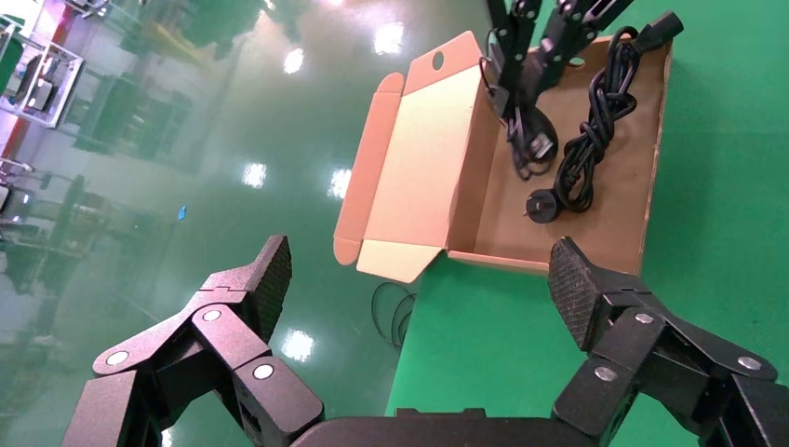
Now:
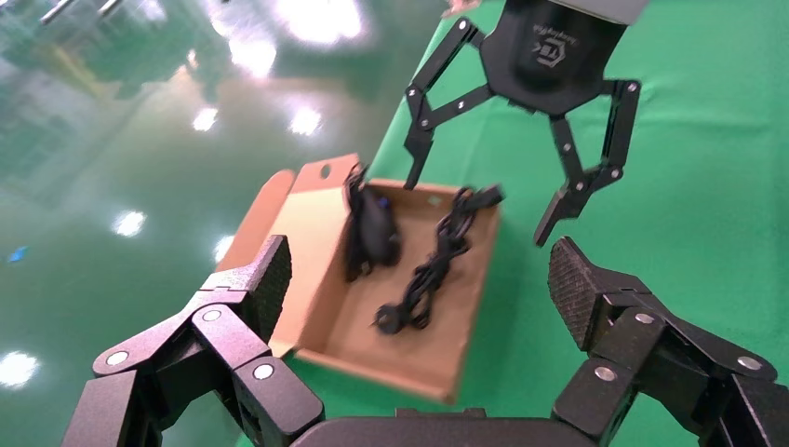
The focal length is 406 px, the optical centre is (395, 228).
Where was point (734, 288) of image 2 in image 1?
out of view
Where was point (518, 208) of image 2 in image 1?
[697, 41]
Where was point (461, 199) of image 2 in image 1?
[620, 45]
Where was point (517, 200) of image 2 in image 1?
[693, 33]
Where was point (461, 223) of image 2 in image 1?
[620, 78]
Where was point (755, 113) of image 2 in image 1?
out of view
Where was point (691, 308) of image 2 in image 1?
out of view
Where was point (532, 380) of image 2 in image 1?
[749, 247]
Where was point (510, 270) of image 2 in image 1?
[694, 122]
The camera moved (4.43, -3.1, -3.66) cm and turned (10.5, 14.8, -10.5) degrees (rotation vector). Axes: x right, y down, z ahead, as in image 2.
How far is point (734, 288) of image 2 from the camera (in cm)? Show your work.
In image 1: out of view, so can't triangulate
Estimated depth: about 40.4 cm
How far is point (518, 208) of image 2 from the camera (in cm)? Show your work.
In image 1: (697, 41)
Lens distortion: small
Corrected for the turn = (697, 41) rotated by (-10.5, -14.8, 10.5) degrees = (565, 182)
Disparity in x = 565 - 518 = 47 px
Pixels from centre = 565 - 395 = 170 px
Depth = (focal length * move right - pixels from centre * move ahead) / disparity = (406 * 4.43 - 170 * (-3.66)) / 47 = (1798.58 - (-622.2)) / 47 = 2420.78 / 47 = 51.5 cm
